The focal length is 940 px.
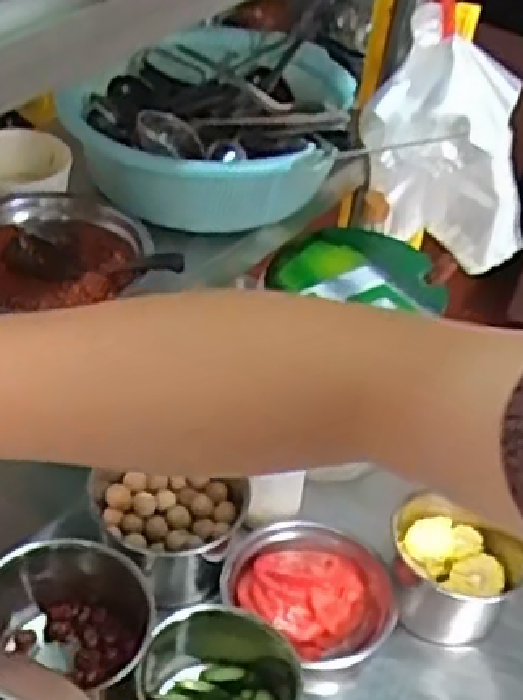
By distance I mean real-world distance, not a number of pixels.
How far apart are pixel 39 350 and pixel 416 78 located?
2.082ft

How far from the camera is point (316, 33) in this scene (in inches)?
103.50

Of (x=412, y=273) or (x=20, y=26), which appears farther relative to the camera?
(x=412, y=273)

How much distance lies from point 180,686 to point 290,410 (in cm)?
47.8

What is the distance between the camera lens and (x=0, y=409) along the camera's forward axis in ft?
1.391

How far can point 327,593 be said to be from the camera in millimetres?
883

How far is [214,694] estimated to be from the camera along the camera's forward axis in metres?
0.803

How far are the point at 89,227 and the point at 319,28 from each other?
1992 millimetres

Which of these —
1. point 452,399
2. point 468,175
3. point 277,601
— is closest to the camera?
point 452,399

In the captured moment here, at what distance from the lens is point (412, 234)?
1138 millimetres

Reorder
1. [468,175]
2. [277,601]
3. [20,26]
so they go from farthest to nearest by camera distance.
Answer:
[468,175]
[277,601]
[20,26]

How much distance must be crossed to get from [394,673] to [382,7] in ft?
2.099

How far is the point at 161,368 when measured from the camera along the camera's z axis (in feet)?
1.409

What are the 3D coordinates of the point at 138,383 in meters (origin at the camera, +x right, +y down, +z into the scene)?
(-0.057, 0.016, 0.431)

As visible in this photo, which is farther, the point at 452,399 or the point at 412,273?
the point at 412,273

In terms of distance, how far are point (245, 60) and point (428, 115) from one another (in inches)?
7.21

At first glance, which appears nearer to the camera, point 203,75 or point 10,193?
point 10,193

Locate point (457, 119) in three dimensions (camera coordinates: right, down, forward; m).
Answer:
(0.180, -0.212, 0.927)

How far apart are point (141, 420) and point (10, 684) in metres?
0.168

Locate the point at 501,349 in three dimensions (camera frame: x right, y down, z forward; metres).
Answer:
(0.101, 0.001, 0.414)

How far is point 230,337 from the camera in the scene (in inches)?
16.85

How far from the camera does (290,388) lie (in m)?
0.424

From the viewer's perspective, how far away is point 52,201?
0.784 metres
